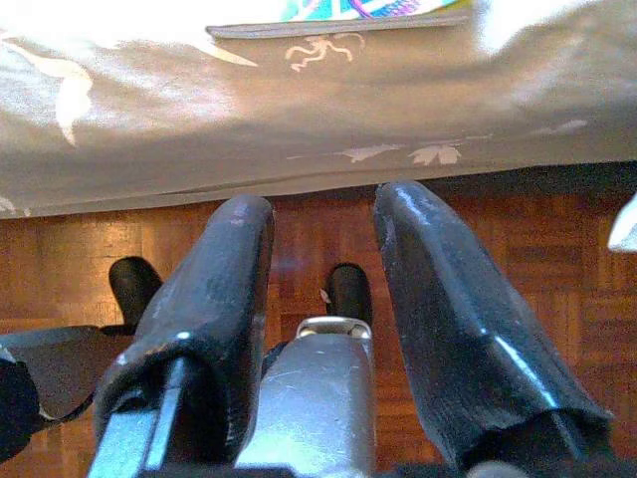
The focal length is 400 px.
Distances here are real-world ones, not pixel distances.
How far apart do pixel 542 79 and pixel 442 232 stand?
25.4 cm

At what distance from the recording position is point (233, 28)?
23.5cm

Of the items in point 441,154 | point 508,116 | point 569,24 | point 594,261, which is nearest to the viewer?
point 569,24

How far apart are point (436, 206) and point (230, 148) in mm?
252

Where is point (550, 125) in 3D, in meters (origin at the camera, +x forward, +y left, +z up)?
(0.305, -0.184, 0.086)

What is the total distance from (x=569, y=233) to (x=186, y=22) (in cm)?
68.2

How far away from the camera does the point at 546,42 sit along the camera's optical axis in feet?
0.795

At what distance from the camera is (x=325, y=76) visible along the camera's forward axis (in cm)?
25.0

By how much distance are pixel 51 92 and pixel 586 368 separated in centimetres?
83.4

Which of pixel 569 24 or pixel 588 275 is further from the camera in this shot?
pixel 588 275

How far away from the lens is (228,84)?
0.252 m

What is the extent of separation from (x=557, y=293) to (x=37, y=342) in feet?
2.434

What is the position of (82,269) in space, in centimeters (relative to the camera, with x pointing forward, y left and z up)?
(68.9, 40.5, -5.8)

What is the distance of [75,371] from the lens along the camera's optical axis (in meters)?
0.388

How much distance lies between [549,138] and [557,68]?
3.49 inches

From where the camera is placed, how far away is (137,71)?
0.250 meters

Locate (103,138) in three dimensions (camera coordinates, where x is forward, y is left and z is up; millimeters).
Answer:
(283, 151, 69)

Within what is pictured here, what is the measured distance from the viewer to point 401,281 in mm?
83

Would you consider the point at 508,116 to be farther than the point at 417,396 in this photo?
Yes

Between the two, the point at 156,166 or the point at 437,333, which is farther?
the point at 156,166

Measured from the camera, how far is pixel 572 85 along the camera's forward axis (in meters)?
0.264

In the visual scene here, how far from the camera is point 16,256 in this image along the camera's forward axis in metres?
0.693

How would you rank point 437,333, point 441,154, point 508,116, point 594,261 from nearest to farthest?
point 437,333 < point 508,116 < point 441,154 < point 594,261
